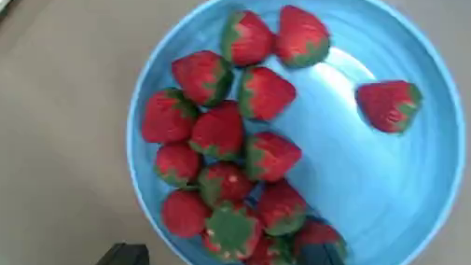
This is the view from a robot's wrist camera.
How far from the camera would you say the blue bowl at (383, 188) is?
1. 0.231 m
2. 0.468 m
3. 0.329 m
1.
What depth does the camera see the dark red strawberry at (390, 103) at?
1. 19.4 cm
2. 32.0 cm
1.
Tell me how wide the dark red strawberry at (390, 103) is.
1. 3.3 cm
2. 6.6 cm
1.
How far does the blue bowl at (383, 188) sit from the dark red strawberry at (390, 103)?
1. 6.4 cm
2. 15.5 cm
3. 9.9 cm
1.
